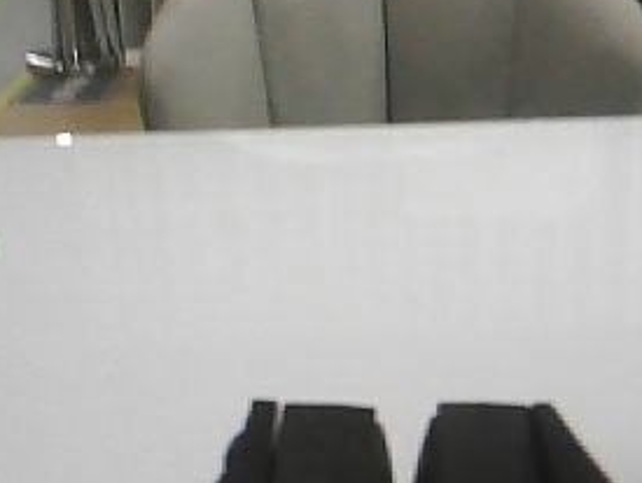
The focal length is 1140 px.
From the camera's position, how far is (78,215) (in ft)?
2.40

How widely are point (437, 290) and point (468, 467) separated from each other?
0.51 meters

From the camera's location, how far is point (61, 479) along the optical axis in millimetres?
472

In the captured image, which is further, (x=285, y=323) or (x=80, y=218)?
(x=80, y=218)

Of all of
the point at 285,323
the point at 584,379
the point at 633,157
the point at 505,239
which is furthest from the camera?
the point at 633,157

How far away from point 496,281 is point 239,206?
193 mm

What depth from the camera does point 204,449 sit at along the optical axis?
485mm

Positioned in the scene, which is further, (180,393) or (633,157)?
(633,157)

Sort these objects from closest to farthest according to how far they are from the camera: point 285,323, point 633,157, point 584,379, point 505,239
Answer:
1. point 584,379
2. point 285,323
3. point 505,239
4. point 633,157

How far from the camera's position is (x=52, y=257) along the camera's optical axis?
67.5 cm

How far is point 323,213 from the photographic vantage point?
28.33 inches

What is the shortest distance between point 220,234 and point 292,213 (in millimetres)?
52

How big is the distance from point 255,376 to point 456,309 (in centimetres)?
11.6

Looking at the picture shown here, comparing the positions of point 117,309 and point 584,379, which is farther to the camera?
point 117,309

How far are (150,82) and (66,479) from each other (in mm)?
592

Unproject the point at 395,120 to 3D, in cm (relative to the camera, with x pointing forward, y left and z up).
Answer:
(115.7, -7.6, 12.3)

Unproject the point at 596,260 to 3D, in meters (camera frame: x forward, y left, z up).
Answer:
(0.635, -0.155, -0.011)

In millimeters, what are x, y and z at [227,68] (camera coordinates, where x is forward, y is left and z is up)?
(1063, 86, 160)

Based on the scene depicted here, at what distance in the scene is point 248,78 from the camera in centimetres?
108.5

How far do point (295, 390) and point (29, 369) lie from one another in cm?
13.0

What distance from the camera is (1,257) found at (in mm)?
678

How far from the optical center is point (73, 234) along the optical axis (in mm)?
706

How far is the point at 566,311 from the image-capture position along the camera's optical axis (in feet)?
1.91
